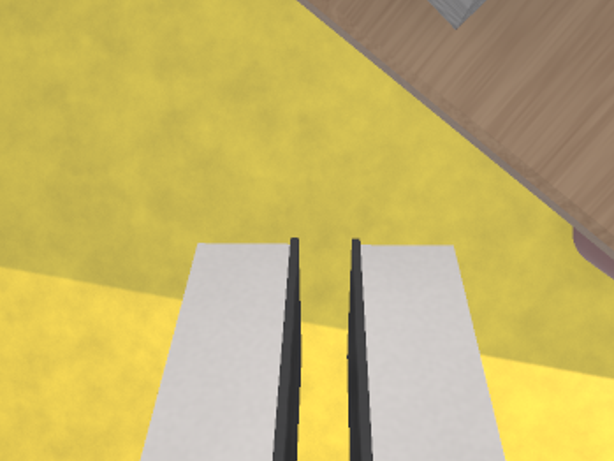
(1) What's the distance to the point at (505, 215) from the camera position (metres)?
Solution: The point at (505, 215) sits about 0.768 metres away.
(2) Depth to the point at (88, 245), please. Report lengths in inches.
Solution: Close to 33.8 inches.
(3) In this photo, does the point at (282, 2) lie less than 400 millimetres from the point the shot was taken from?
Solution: No.
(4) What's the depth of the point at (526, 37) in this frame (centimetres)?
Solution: Looks like 10.7 centimetres.
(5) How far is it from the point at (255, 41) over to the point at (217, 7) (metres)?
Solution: That's roughly 0.066 metres.
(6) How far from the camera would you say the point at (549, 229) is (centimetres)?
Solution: About 76.3 centimetres.
